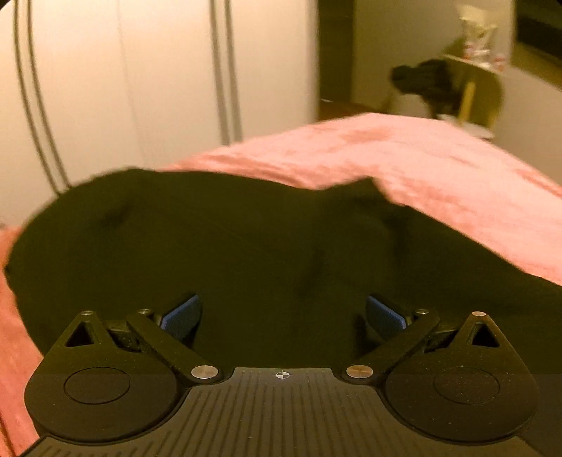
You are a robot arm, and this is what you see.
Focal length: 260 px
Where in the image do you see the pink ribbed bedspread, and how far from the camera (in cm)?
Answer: (x=422, y=169), 31.9 centimetres
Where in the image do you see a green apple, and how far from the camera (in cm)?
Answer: not found
